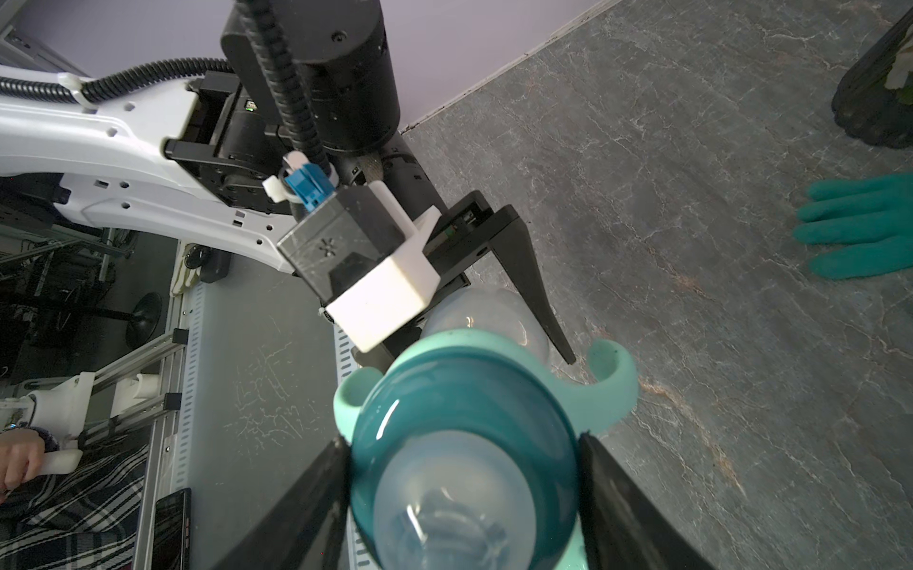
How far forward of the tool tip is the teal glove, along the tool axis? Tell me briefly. Estimated 224 millimeters.
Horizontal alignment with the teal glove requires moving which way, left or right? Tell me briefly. Right for the teal glove.
